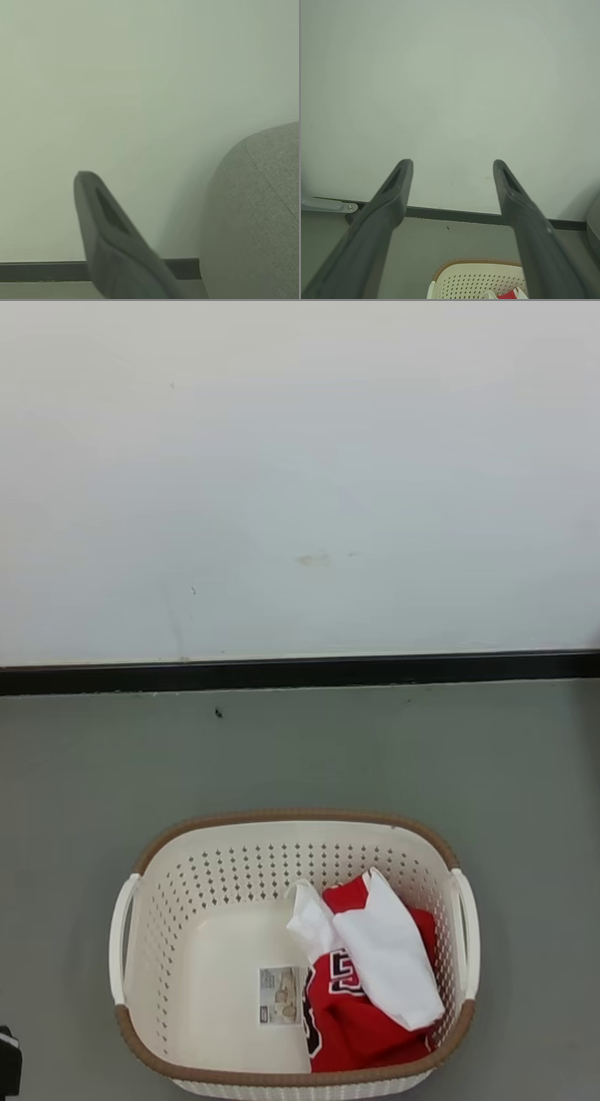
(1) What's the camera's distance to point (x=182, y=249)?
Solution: 714 millimetres
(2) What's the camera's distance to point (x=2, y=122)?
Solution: 571 millimetres
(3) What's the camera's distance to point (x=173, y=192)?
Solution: 659 millimetres
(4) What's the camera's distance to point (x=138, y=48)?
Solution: 547 millimetres
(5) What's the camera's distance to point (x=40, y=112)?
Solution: 572 millimetres
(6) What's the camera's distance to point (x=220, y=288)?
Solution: 513 millimetres
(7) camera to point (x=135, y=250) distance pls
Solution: 85 millimetres
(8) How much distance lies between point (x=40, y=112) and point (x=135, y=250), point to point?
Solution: 519 millimetres
